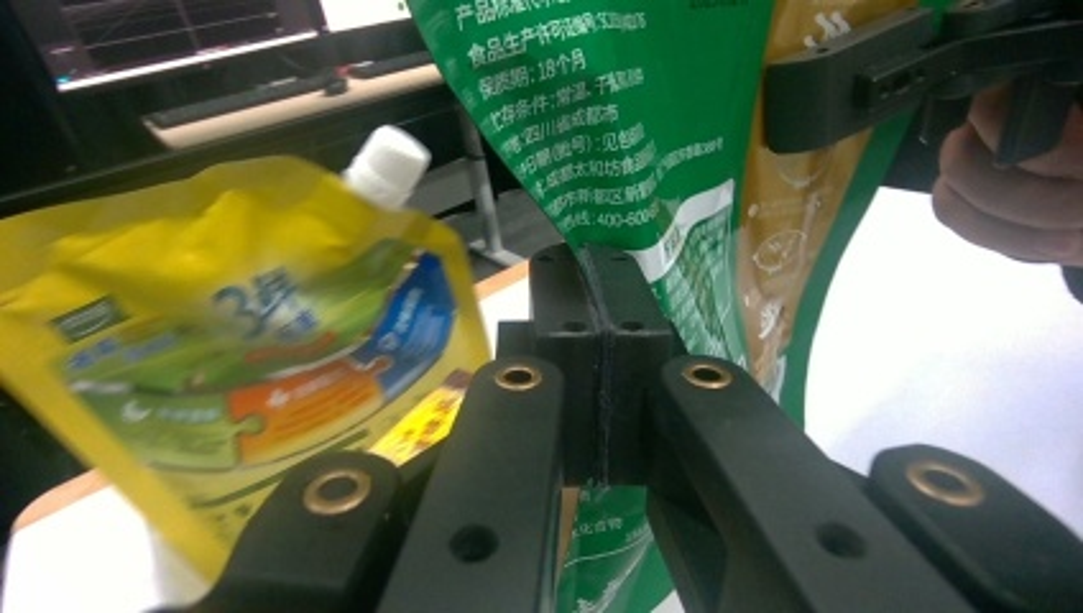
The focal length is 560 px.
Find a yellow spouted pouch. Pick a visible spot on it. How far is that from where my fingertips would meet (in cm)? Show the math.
Where the fingertips would meet: pixel (566, 282), depth: about 10.8 cm
Yellow spouted pouch: pixel (241, 346), depth: about 19.9 cm
Ahead = object depth - fingertip depth = 19.9 - 10.8 = 9.1 cm
Right of the fingertips: about -11.3 cm
Down from the fingertips: about 1.9 cm
Distance = sqrt(ahead^2 + right^2 + down^2) = sqrt(9.1^2 + (-11.3)^2 + 1.9^2) = 14.6 cm
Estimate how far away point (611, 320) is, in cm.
8.5
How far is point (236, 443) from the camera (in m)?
0.21
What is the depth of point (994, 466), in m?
0.29
